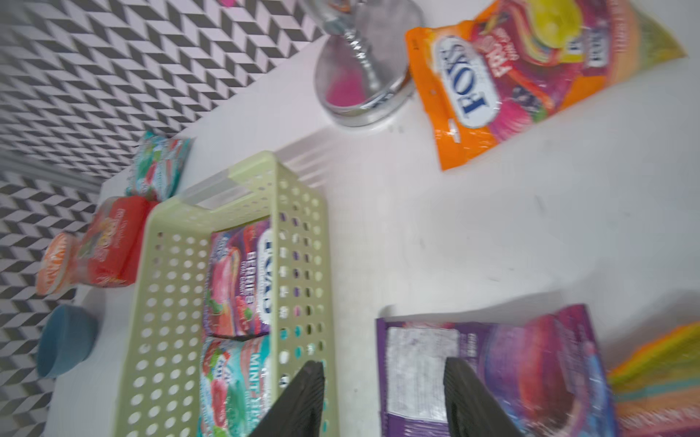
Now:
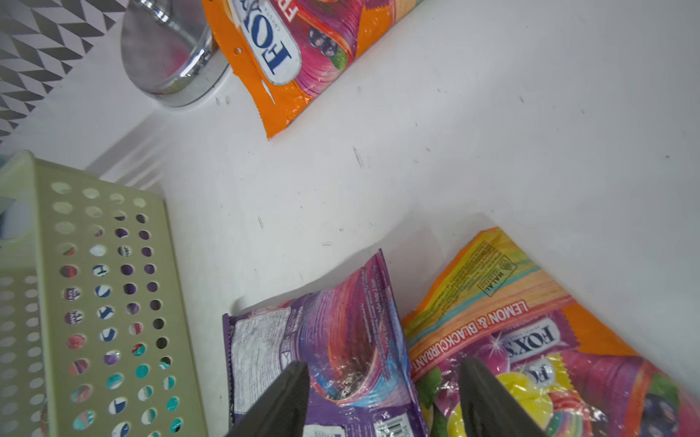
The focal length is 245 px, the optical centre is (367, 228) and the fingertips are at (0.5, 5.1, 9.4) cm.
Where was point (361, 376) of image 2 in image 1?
[560, 423]
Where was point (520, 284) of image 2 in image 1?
out of view
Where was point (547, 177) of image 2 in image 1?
out of view
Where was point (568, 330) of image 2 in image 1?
out of view
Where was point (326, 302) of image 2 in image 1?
[513, 338]
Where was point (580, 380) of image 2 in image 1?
out of view
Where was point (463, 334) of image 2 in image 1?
[679, 415]
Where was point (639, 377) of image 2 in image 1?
out of view
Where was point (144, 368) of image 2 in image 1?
[299, 350]
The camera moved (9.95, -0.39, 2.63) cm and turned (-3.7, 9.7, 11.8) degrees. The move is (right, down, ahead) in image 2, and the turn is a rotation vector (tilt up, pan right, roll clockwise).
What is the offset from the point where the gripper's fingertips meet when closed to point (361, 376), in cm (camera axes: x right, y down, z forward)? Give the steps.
Same point in image 1: (560, 423)
Lens distortion: small
With the camera's turn undone = (560, 423) rotated by (3.7, -9.7, -11.8) degrees = (522, 346)
Parallax in x = 522 - 361 = 161 px
Pixels from centre = 522 - 367 = 155 px
Depth = (focal length × move right - pixels from centre × move ahead) / parallax = (245 × 9.95 - 155 × 2.63) / 161 = (2437.75 - 407.65) / 161 = 2030.1 / 161 = 12.6 cm
Right of the camera ≈ -0.3 cm
Down from the camera ≈ 7.1 cm
Offset = (right, down, depth) - fingertips = (-0.3, 7.1, 12.6) - (0.5, 5.1, 9.4) = (-0.8, 2.0, 3.2) cm
Between the fingers? no
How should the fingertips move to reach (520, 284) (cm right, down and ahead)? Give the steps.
Same point in image 1: out of view, so can't triangulate
Depth by eye ≈ 12.5 cm
Right of the camera ≈ 7.7 cm
Down from the camera ≈ 2.6 cm
Offset = (right, down, depth) - fingertips = (7.7, 2.6, 12.5) - (0.5, 5.1, 9.4) = (7.2, -2.5, 3.1) cm
Between the fingers? no
